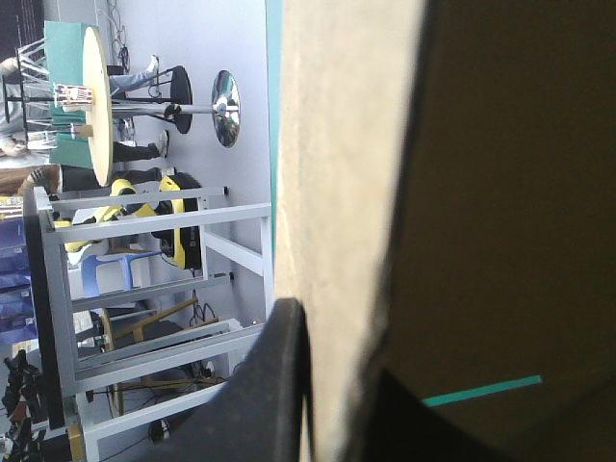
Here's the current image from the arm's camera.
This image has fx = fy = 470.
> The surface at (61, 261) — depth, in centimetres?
138.6
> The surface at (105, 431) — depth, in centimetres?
130.7
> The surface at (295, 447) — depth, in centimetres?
6.3
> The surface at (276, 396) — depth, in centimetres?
7.4
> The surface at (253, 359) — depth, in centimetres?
8.7
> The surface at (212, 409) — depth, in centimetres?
7.1
